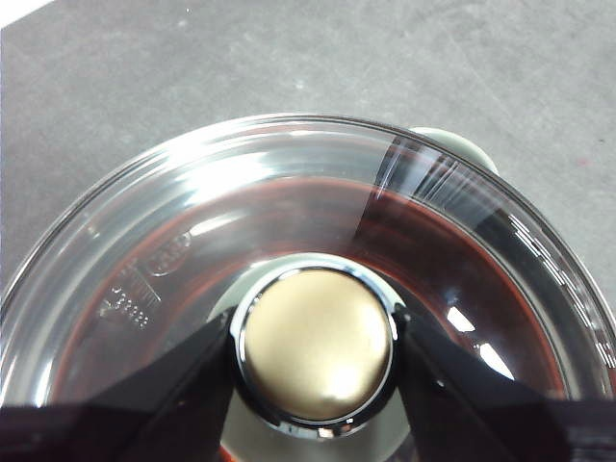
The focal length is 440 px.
The knob @ 317,347 lies at roughly 10.7 centimeters from the camera.
Pixel 357,308 appears at a camera distance of 11.1 centimeters.
The z-distance from the camera to pixel 30,32 is 46.5 centimeters.
